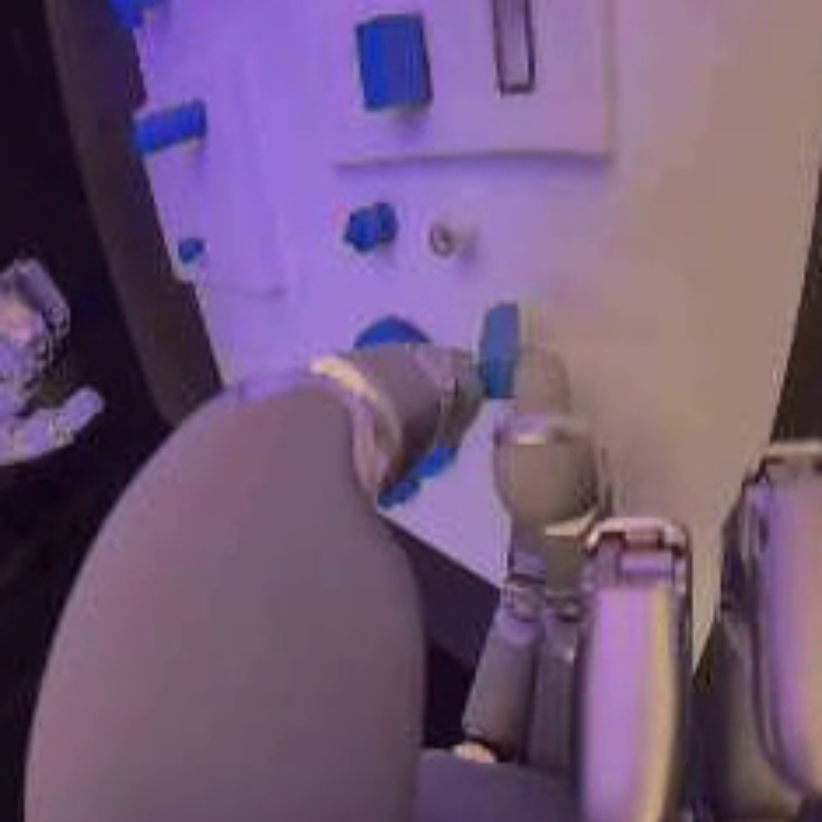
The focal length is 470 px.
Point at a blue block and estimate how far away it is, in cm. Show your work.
Location: (390, 47)
Edge pixels: (387, 15), (398, 105)
Size in pixels = √((398 - 387)² + (105 - 15)²) = 91 px
Physical size ≈ 2.4 cm
Depth = focal length · physical size / size in pixels = 470 · 2.4 / 91 = 12.4 cm
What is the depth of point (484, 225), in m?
0.153
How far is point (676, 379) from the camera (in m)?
0.134
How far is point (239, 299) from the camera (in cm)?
29.7
